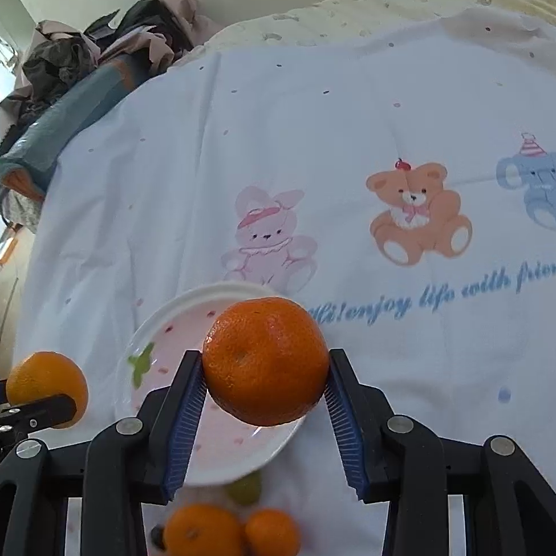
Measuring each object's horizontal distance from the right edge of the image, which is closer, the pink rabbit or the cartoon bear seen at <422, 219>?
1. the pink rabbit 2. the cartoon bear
2.
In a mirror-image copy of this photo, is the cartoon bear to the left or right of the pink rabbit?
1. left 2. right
1.
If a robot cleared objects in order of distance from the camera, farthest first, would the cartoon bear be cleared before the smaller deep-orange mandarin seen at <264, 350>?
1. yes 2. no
1.
